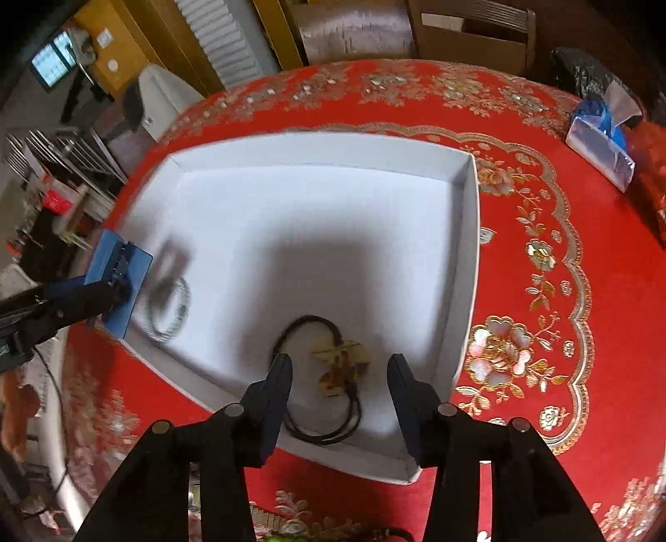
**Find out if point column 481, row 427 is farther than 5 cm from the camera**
yes

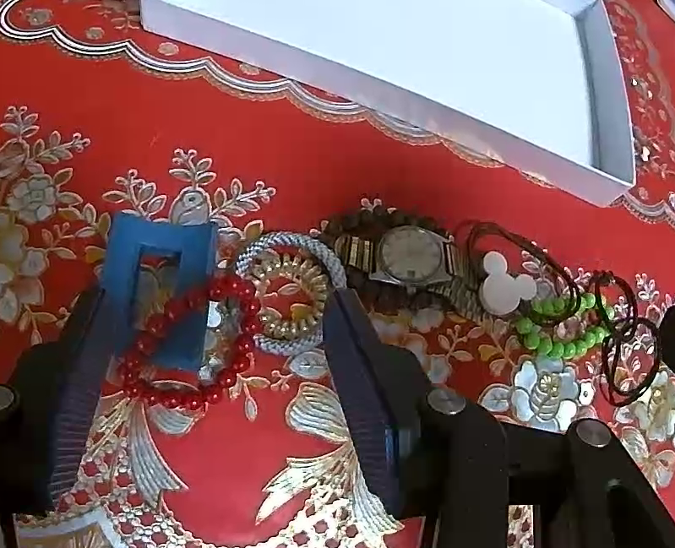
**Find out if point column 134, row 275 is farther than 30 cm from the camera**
no

